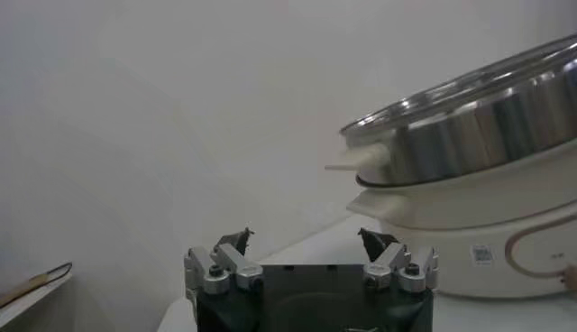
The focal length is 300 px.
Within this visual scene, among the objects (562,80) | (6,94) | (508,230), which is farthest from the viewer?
(6,94)

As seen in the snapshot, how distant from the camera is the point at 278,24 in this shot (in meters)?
0.64

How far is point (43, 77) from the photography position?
57.1cm

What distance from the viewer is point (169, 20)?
0.59 m

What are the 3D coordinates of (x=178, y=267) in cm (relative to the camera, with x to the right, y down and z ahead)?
(-24.8, 21.8, 67.1)

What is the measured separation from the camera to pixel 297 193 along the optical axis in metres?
0.70

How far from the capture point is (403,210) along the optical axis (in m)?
0.32

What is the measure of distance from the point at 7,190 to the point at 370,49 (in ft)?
2.73

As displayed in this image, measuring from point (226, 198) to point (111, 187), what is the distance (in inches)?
9.59

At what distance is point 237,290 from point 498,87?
0.26 metres

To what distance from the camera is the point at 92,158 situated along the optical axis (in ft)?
2.02

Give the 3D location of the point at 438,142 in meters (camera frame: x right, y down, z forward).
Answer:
(0.138, -0.026, 0.272)

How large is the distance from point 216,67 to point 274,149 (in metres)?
0.21

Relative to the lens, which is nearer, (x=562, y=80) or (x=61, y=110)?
(x=562, y=80)

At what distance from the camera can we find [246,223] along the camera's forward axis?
0.69m

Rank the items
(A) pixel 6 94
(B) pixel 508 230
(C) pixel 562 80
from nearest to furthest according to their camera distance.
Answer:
(C) pixel 562 80
(B) pixel 508 230
(A) pixel 6 94

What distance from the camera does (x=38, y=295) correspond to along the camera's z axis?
51.9 centimetres

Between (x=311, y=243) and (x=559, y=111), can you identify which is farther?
(x=311, y=243)

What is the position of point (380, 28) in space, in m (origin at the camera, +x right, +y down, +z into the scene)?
(0.217, -0.334, 0.695)

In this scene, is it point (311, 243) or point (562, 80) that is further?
point (311, 243)

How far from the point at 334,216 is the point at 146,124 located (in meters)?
0.47

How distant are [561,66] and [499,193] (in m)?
0.11

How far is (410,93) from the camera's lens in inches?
28.72
